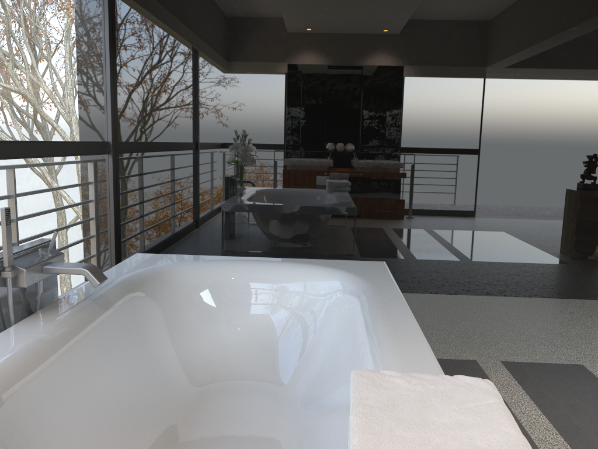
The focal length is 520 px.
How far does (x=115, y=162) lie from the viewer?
3890 millimetres

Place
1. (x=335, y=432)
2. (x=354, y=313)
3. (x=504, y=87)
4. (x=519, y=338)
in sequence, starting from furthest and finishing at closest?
(x=504, y=87) → (x=519, y=338) → (x=354, y=313) → (x=335, y=432)

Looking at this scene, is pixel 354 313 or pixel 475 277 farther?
pixel 475 277

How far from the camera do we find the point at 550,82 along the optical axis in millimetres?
3665

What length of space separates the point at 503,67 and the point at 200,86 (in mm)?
2168

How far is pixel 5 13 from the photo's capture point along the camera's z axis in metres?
10.4

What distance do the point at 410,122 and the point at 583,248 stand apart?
62.5 inches

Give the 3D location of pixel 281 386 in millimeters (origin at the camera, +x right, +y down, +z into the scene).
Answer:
(-77, 741, 2303)

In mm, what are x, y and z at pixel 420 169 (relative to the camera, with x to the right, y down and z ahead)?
(888, -362, 3795)

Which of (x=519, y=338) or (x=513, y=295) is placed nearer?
(x=519, y=338)

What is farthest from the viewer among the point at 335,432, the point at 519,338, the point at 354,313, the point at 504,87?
the point at 504,87

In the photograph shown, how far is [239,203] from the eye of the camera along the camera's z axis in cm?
389

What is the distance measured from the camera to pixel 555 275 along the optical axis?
3.86 meters

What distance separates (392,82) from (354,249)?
1.25m

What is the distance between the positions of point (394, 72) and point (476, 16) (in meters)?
0.68

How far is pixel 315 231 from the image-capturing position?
3.89 metres

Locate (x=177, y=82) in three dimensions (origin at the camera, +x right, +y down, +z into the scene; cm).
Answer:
(-89, -100, 378)

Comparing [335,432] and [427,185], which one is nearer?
[335,432]

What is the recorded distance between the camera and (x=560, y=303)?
3774 mm

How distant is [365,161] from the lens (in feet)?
12.5

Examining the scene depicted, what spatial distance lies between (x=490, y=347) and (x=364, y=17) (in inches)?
92.6

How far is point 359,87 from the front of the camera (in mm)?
3730

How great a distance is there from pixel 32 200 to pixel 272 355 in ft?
8.72
